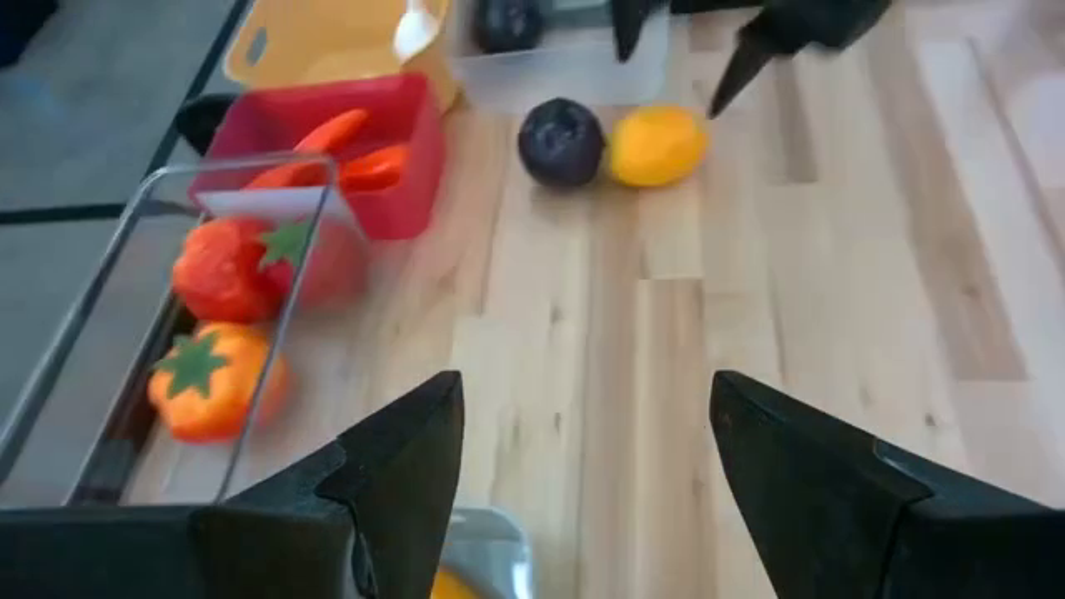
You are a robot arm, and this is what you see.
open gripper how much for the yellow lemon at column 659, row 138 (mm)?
I'd estimate 70 mm.

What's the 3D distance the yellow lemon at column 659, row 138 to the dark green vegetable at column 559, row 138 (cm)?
It's about 7.2 cm.

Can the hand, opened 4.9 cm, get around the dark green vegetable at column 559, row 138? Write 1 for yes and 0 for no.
0

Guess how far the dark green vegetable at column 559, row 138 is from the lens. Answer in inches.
It's roughly 15.6 in from the lens.

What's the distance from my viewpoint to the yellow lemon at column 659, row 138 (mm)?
Approximately 385 mm.

